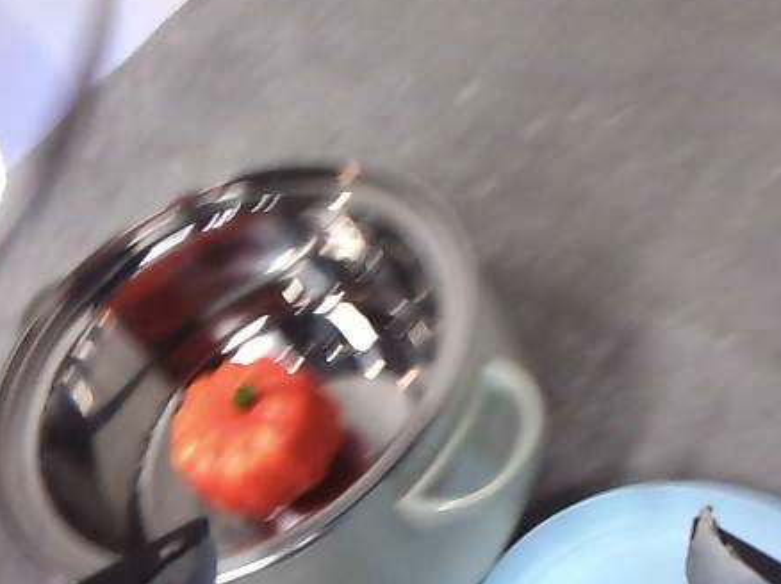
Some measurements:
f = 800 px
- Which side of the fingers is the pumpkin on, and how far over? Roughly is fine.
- left 90 mm
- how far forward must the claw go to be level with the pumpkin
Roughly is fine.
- 213 mm
